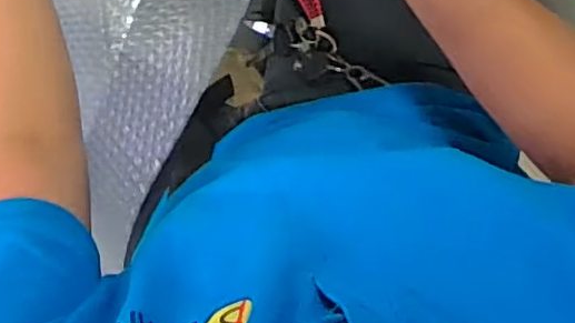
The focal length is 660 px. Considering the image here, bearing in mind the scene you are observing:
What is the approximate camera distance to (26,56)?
1.275 ft

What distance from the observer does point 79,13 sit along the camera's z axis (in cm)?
47.3

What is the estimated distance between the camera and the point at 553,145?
41.1 cm

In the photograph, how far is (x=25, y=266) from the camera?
0.996 ft

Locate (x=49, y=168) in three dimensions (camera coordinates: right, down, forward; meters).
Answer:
(-0.138, 0.004, 0.372)

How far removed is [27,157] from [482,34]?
10.91 inches

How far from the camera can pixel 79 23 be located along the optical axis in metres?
0.47

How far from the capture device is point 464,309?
271 millimetres

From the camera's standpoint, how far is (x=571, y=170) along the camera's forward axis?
1.344ft

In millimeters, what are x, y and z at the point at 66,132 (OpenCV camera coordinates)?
(-137, -17, 396)

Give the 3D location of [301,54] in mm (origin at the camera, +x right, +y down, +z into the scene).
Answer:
(11, -91, 566)

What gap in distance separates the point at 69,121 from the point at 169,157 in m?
0.13

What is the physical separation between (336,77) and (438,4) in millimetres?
143

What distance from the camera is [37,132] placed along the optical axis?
0.38 m

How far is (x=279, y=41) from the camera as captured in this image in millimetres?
591
